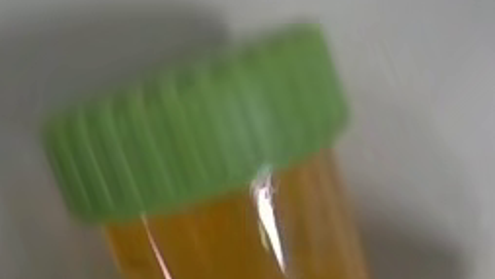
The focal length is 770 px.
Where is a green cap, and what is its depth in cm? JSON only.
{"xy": [197, 129], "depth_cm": 8.3}
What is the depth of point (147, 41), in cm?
10.2
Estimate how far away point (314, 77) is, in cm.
8.7
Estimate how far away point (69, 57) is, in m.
0.102
